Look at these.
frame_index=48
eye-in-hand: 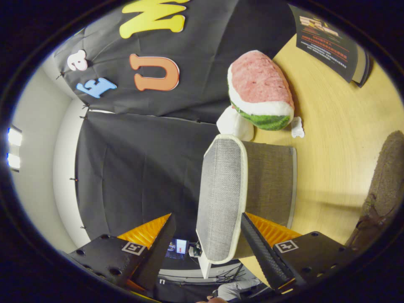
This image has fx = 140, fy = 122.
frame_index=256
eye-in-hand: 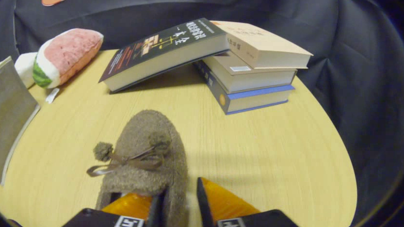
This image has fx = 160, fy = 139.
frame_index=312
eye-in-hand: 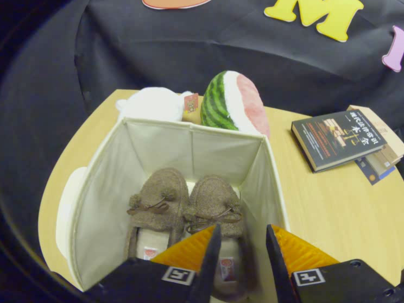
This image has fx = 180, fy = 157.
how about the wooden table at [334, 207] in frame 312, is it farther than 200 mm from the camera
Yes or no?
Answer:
Yes.
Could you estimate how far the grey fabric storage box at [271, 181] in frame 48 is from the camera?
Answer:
205 mm or so.
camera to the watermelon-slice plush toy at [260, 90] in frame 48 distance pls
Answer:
Roughly 235 mm from the viewpoint.
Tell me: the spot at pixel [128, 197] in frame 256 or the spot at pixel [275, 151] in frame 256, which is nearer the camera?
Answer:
Looks like the spot at pixel [128, 197] in frame 256.
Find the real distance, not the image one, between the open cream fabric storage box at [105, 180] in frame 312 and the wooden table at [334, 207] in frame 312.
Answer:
roughly 446 mm
